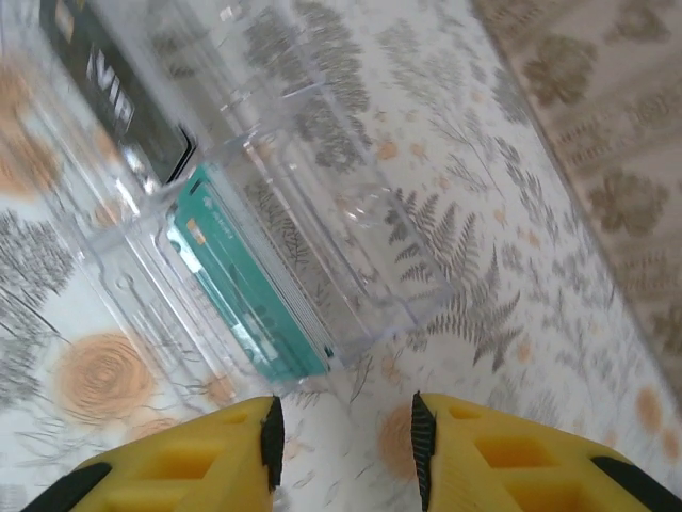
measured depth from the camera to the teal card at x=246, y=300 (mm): 177
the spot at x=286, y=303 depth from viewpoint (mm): 162
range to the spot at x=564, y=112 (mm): 401
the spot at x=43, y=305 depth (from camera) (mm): 184
